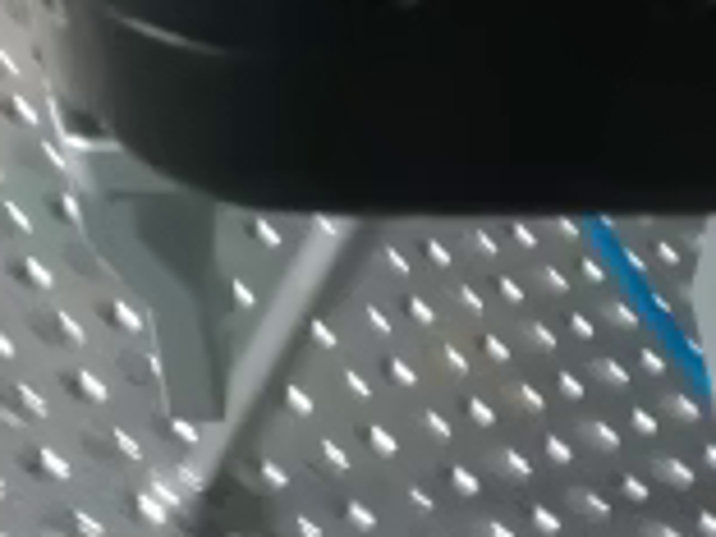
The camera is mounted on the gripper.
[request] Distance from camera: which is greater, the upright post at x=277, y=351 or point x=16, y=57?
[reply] Point x=16, y=57
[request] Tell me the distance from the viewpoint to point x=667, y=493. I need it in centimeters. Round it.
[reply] 32 cm
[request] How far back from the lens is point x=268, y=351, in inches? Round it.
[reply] 9 in
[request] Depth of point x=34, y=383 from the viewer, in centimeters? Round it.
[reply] 28 cm
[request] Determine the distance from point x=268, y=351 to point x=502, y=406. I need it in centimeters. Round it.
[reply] 10 cm
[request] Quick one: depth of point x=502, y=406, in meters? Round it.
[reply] 0.32 m
